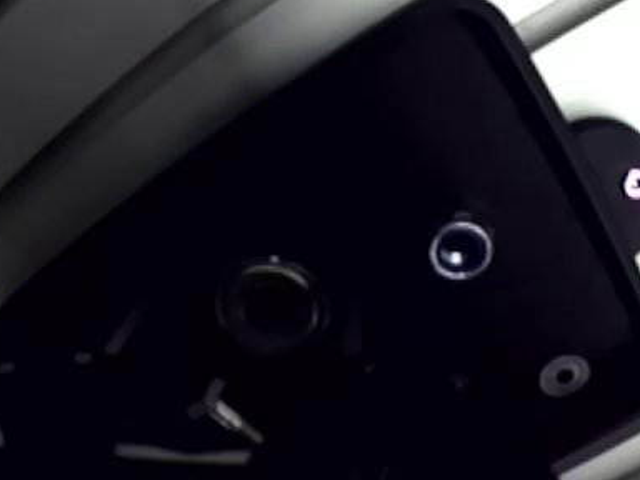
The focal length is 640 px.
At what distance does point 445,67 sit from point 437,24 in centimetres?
1.2

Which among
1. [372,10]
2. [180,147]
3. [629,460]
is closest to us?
[372,10]

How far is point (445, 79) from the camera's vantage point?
164 millimetres

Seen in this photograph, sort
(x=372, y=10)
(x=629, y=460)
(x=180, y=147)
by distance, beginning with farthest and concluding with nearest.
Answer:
(x=629, y=460) > (x=180, y=147) > (x=372, y=10)

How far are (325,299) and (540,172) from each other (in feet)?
0.239

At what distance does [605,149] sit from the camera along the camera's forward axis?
16.3 cm

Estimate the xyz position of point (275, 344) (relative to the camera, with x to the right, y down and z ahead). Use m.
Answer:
(-0.014, 0.032, 0.193)

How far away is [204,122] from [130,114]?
23mm

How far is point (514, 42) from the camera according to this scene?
0.468 ft

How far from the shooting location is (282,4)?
0.164m

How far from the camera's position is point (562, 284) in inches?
7.33

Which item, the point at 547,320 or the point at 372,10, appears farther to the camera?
the point at 547,320

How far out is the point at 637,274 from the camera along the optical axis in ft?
0.546

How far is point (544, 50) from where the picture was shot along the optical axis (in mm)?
163

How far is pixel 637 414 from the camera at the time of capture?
0.187 m

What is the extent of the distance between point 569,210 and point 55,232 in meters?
0.162

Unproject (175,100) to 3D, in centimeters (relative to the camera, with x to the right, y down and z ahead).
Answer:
(-4.2, -4.0, 17.8)

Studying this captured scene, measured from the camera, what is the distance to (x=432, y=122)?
170mm

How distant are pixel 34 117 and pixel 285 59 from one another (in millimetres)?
81

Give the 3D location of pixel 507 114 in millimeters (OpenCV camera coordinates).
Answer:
(51, -35, 167)

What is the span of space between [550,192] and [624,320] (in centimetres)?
5.4

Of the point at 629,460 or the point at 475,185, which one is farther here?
the point at 629,460

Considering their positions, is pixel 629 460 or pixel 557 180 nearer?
pixel 557 180
